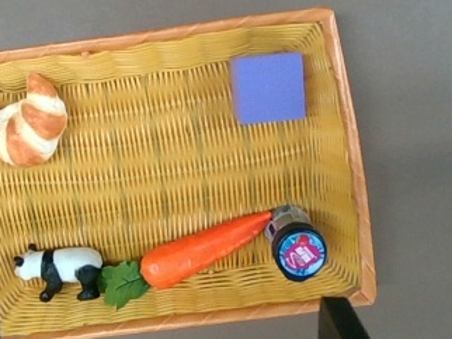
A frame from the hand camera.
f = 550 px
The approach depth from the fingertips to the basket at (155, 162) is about 39.9 centimetres.
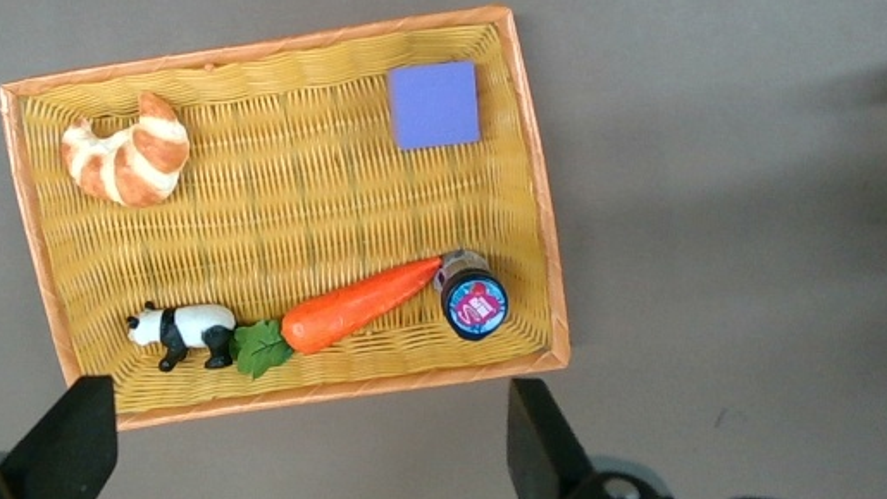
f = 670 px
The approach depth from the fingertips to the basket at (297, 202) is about 40.2 centimetres.
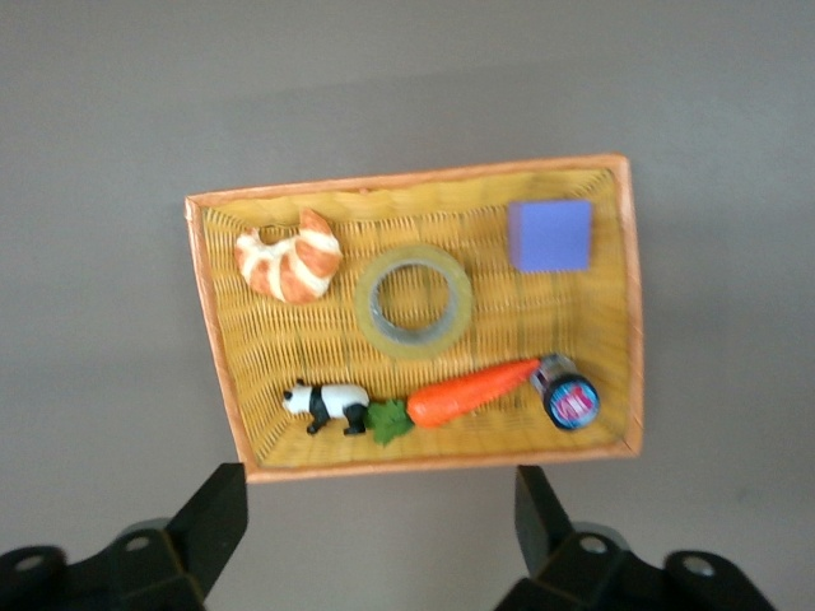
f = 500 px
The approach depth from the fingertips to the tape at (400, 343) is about 31.3 centimetres.
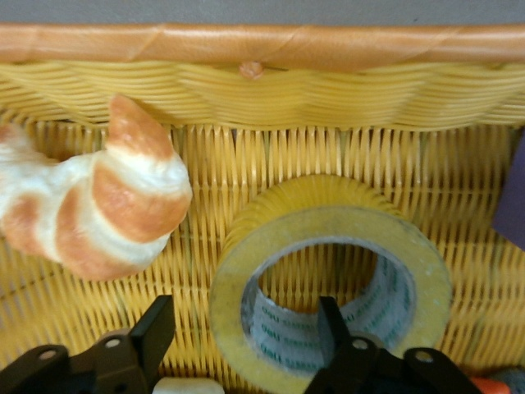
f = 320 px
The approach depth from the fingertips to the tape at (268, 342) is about 0.7 centimetres.
